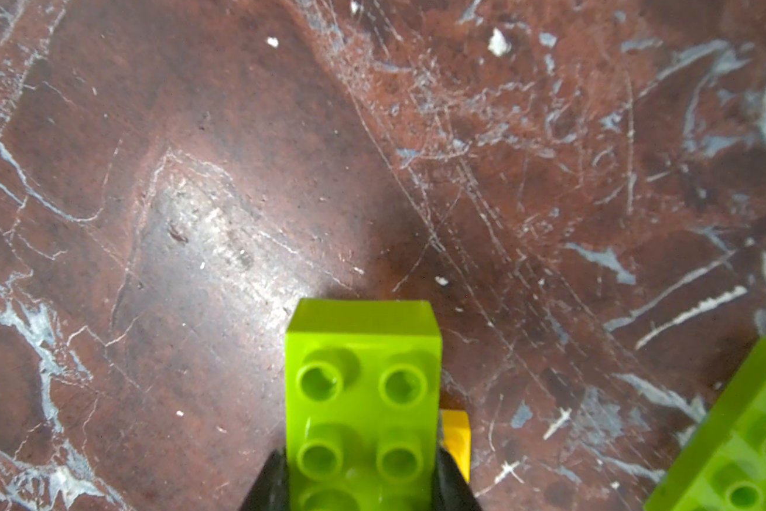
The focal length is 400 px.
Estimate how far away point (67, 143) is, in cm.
13.4
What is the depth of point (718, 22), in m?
0.10
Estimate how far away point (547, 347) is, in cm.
12.4
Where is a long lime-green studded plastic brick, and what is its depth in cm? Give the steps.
Location: (359, 348)
Edge pixels: (287, 444), (435, 444)
Span in the image = 435 - 287 = 148 px
True span ~ 3.0 cm
Depth = focal length * true span / span in the image = 400 * 3.0 / 148 = 8.1 cm
